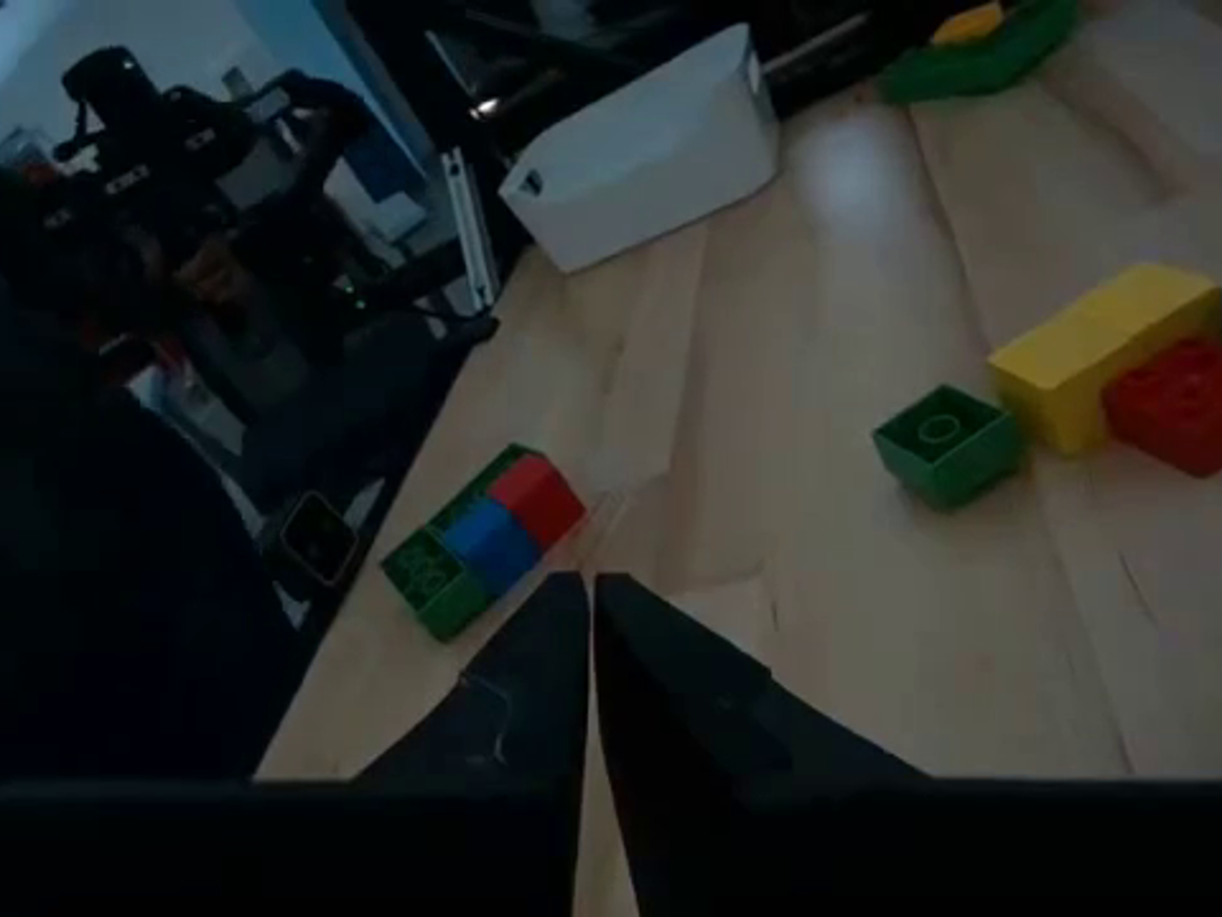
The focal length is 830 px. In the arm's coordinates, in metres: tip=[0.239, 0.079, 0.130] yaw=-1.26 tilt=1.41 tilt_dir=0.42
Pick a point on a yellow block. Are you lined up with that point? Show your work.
Yellow block: pixel (1154, 306)
Going straight down, the gripper lands: below the image
Gap right in the image ≈ 0.147 m
Gap up in the image ≈ 0.160 m
Image right, in the arm's axes = (cos(yaw), sin(yaw)) = (cos(-1.26), sin(-1.26)) = (0.306, -0.952)
Image up, in the arm's axes = (-sin(yaw), cos(yaw)) = (0.952, 0.306)
Move = gap right × image right + gap up × image up = 0.147 × (0.306, -0.952) + 0.160 × (0.952, 0.306) = (0.197, -0.091) m
New position = tip + move = (0.239, 0.079) + (0.197, -0.091) = (0.436, -0.012) m
Distance to move = √(0.197² + (-0.091)²) = 0.217 m
Lined up (within 0.02 m)? 0.217 ≥ 0.02, so no
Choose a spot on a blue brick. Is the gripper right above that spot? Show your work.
Blue brick: pixel (487, 538)
Going straight down, the gripper lands: below the image
Gap right in the image ≈ -0.103 m
Gap up in the image ≈ 0.217 m
Image right, in the arm's axes = (cos(yaw), sin(yaw)) = (cos(-1.26), sin(-1.26)) = (0.306, -0.952)
Image up, in the arm's axes = (-sin(yaw), cos(yaw)) = (0.952, 0.306)
Move = gap right × image right + gap up × image up = -0.103 × (0.306, -0.952) + 0.217 × (0.952, 0.306) = (0.175, 0.164) m
New position = tip + move = (0.239, 0.079) + (0.175, 0.164) = (0.414, 0.243) m
Distance to move = √(0.175² + 0.164²) = 0.240 m
Lined up (within 0.02 m)? 0.240 ≥ 0.02, so no
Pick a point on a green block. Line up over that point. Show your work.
Green block: pixel (950, 444)
Going straight down, the gripper lands: below the image
Gap right in the image ≈ 0.076 m
Gap up in the image ≈ 0.150 m
Image right, in the arm's axes = (cos(yaw), sin(yaw)) = (cos(-1.26), sin(-1.26)) = (0.306, -0.952)
Image up, in the arm's axes = (-sin(yaw), cos(yaw)) = (0.952, 0.306)
Move = gap right × image right + gap up × image up = 0.076 × (0.306, -0.952) + 0.150 × (0.952, 0.306) = (0.166, -0.026) m
New position = tip + move = (0.239, 0.079) + (0.166, -0.026) = (0.405, 0.053) m
Distance to move = √(0.166² + (-0.026)²) = 0.168 m
Lined up to begin with (within 0.02 m)? 0.168 ≥ 0.02, so no
